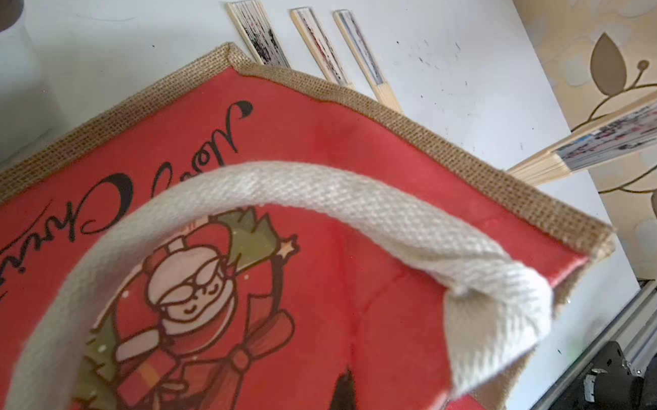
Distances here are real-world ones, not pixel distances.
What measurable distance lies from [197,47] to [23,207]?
22.6cm

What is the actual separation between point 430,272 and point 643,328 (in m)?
0.728

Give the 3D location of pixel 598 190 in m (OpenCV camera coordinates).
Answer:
(0.568, -0.029, 0.653)

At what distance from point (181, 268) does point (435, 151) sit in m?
0.113

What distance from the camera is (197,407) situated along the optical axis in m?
0.115

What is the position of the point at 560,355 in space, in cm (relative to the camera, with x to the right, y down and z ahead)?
(33.7, 20.4, 45.9)

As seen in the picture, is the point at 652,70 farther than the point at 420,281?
Yes

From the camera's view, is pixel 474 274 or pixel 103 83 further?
pixel 103 83

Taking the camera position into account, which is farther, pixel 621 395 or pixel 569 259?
pixel 621 395

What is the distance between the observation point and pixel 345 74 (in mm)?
443

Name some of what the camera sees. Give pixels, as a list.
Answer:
- white handle (245, 194)

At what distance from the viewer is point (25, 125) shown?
10.73 inches

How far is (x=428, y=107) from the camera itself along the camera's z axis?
1.593ft

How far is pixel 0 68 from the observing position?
211mm

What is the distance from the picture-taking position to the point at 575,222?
9.1cm

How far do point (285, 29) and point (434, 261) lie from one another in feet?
1.363

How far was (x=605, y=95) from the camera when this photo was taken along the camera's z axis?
0.604 m

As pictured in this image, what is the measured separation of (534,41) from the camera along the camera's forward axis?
694mm
